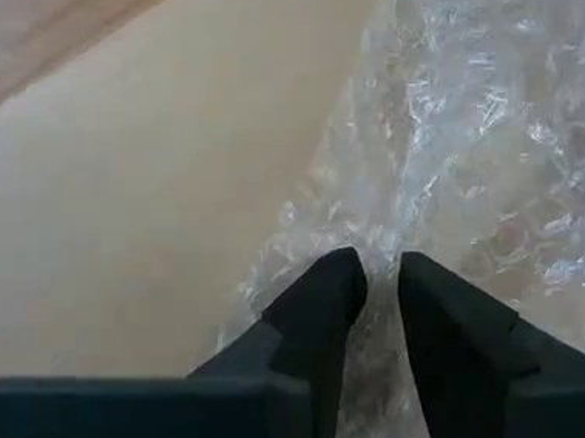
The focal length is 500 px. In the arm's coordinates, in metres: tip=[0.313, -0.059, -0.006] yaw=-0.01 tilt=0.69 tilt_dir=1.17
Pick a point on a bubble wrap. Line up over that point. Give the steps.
Bubble wrap: pixel (388, 219)
Going straight down, the gripper lands at: (373, 274)
Gap right in the image ≈ 0.002 m
Gap up in the image ≈ 0.011 m
Image right, in the arm's axes = (cos(yaw), sin(yaw)) = (cos(-0.01), sin(-0.01)) = (1.000, -0.010)
Image up, in the arm's axes = (-sin(yaw), cos(yaw)) = (0.010, 1.000)
Move = gap right · image right + gap up · image up = 0.002 · (1.000, -0.010) + 0.011 · (0.010, 1.000) = (0.002, 0.011) m
Target = tip + move = (0.313, -0.059) + (0.002, 0.011) = (0.315, -0.048) m
Length of the move = √(0.002² + 0.011²) = 0.011 m
Lined up before the move (within 0.02 m)? 0.011 < 0.02, so yes
